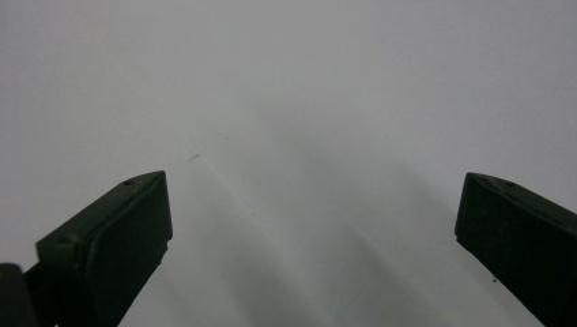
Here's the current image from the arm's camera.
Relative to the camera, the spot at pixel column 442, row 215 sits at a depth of 13.2 cm.
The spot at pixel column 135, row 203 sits 7.0 cm from the camera.
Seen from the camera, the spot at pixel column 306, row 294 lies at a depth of 11.7 cm.
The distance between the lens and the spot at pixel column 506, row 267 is 7.4 cm.
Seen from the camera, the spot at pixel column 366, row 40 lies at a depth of 18.4 cm.
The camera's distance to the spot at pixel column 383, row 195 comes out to 13.7 cm.
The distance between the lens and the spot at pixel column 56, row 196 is 13.6 cm.
